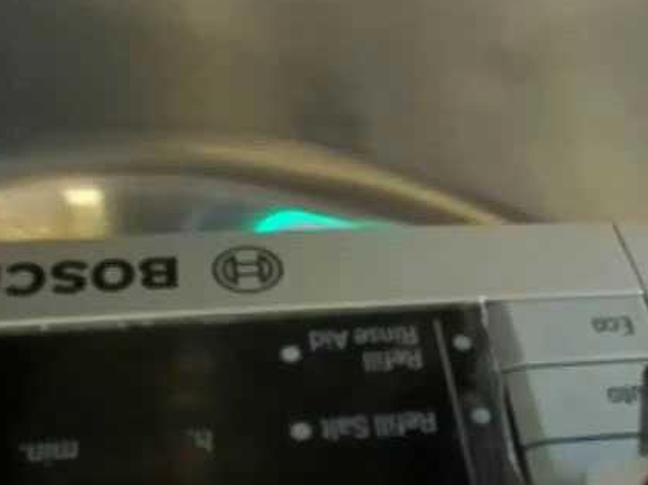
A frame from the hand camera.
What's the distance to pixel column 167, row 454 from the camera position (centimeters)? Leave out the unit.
17
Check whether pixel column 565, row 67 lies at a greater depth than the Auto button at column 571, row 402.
yes
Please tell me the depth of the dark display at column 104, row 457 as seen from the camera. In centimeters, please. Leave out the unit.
17
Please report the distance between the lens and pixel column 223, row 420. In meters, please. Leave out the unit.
0.17
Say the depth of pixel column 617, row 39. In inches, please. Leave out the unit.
12
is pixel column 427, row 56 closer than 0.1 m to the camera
no
